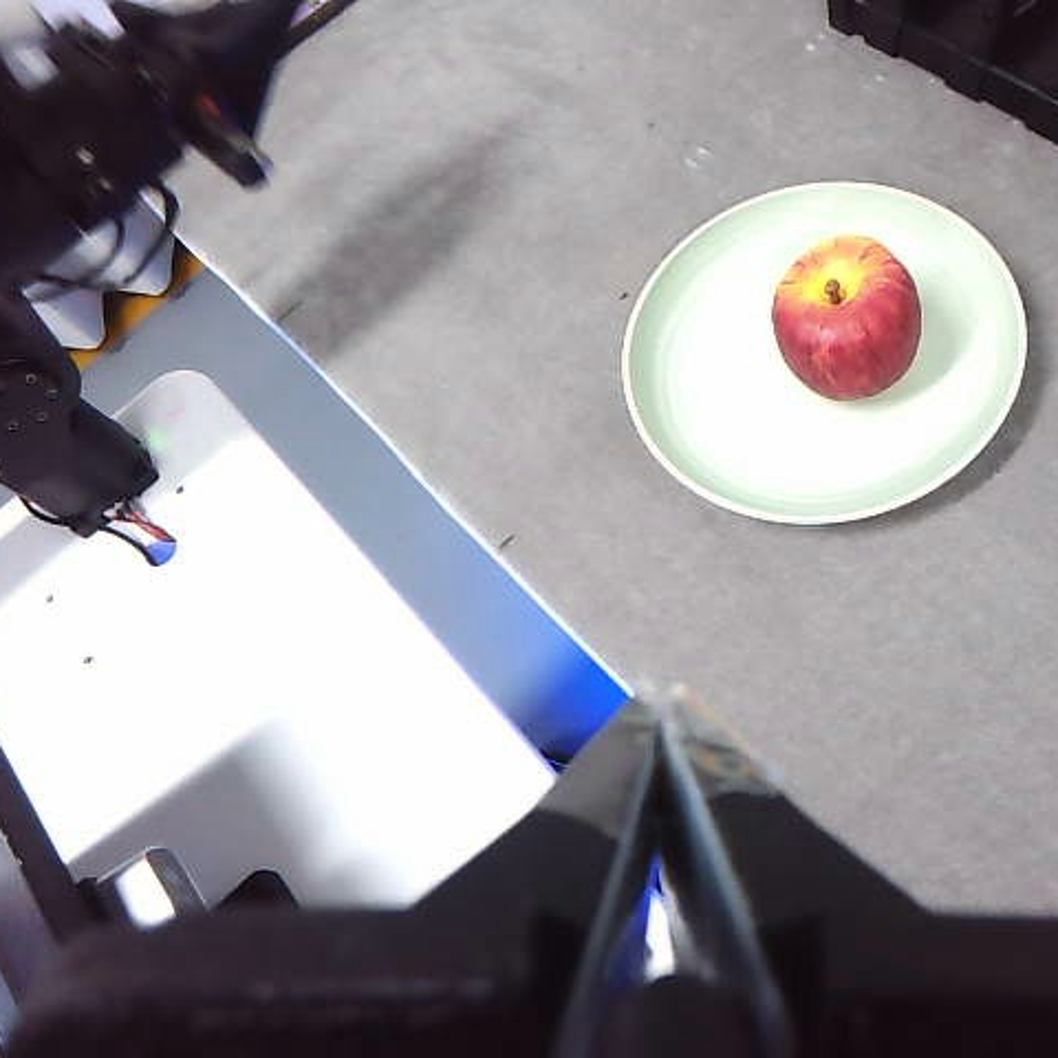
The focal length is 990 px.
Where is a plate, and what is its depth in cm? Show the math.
Location: (763, 446)
Opposite edges: (624, 353), (1023, 353)
Apparent span = 1023 - 624 = 399 px
Physical span ≈ 20.1 cm
Depth = focal length × physical span / apparent span = 990 × 20.1 / 399 = 49.9 cm
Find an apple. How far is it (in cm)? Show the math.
Location: (847, 314)
Opposite edges: (793, 264), (902, 373)
Apparent span = √((902 - 793)² + (373 - 264)²) = 154 px
Physical span ≈ 7.3 cm
Depth = focal length × physical span / apparent span = 990 × 7.3 / 154 = 46.9 cm
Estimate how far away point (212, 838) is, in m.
0.478
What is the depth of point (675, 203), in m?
0.582
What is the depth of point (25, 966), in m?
0.343
